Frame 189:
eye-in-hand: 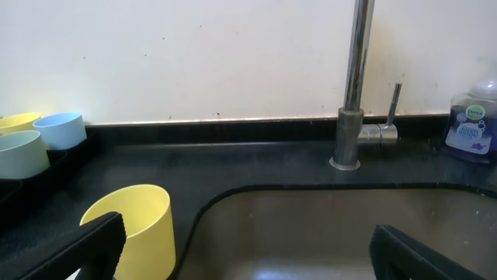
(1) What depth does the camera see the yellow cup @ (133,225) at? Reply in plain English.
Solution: The camera's distance to the yellow cup @ (133,225) comes out to 27 cm.
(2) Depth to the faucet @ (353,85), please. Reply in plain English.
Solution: The distance from the camera to the faucet @ (353,85) is 37 cm.
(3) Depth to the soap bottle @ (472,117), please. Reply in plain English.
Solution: Seen from the camera, the soap bottle @ (472,117) lies at a depth of 39 cm.
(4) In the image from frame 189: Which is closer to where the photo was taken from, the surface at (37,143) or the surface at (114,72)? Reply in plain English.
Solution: Of the surface at (37,143) and the surface at (114,72), the one in front from the camera's view is the surface at (37,143).
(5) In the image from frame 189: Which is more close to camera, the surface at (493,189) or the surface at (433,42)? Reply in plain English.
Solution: In the depth comparison of the surface at (493,189) and the surface at (433,42), the closer one is the surface at (493,189).
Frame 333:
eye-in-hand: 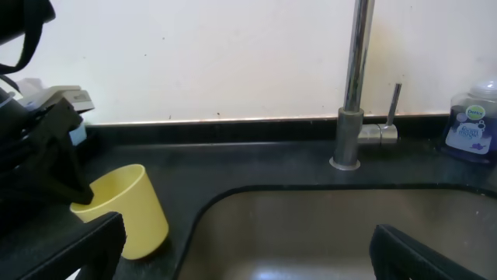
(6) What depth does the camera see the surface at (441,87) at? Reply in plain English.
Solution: The camera's distance to the surface at (441,87) comes out to 46 cm.
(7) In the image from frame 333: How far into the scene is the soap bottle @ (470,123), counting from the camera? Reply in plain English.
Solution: The soap bottle @ (470,123) is at a depth of 39 cm.
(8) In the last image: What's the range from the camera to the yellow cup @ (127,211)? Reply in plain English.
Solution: The distance between the lens and the yellow cup @ (127,211) is 24 cm.
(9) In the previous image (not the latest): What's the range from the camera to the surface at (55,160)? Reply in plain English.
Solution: The camera sees the surface at (55,160) at a depth of 44 cm.
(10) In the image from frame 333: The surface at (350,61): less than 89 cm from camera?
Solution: Yes.
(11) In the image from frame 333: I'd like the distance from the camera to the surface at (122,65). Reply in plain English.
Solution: Relative to the camera, the surface at (122,65) sits at a depth of 48 cm.
